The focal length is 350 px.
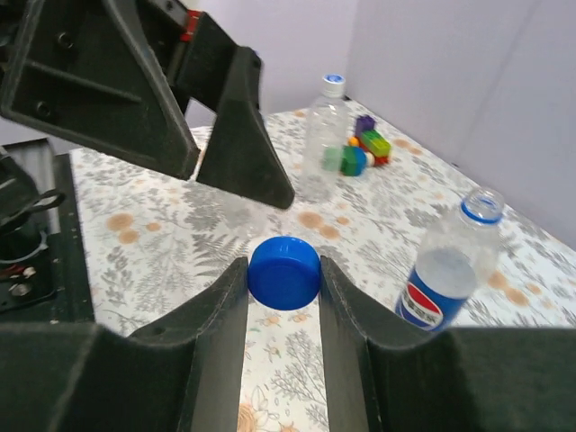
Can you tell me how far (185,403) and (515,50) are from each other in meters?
0.738

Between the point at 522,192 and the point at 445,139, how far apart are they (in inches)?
7.49

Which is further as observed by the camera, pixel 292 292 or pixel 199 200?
pixel 199 200

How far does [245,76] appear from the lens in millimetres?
239

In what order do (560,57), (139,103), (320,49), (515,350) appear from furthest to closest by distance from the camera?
(320,49), (560,57), (139,103), (515,350)

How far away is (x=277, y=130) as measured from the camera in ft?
2.666

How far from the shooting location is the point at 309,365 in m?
0.403

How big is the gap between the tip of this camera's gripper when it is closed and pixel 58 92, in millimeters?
123

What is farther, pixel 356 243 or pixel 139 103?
pixel 356 243

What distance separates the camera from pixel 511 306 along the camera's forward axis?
0.485 meters

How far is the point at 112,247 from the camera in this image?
1.689 ft

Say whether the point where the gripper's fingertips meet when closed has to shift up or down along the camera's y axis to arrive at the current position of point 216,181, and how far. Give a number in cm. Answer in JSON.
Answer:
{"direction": "up", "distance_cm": 4.5}

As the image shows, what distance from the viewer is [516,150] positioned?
634 mm

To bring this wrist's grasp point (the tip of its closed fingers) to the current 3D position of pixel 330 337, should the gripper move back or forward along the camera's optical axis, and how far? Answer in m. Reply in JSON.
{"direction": "back", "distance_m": 0.039}

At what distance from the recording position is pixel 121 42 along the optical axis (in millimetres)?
142

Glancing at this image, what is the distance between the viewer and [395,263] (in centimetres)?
53.0

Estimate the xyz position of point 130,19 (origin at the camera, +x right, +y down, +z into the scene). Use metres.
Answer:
(-0.064, -0.081, 0.141)

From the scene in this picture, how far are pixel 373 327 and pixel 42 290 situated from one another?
0.501 metres

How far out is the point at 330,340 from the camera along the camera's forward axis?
110 millimetres

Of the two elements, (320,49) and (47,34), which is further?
(320,49)

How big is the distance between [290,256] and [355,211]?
19.45 inches

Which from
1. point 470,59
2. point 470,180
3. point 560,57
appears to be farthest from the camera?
point 470,180

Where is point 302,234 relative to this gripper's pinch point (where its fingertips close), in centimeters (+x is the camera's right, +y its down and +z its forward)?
(2.4, 0.4, 41.4)

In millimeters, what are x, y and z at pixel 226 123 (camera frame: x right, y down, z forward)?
(-42, -65, 239)

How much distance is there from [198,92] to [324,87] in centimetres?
31.7

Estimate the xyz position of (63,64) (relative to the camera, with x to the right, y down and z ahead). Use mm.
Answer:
(-96, -66, 149)

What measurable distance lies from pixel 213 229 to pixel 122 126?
42.5cm
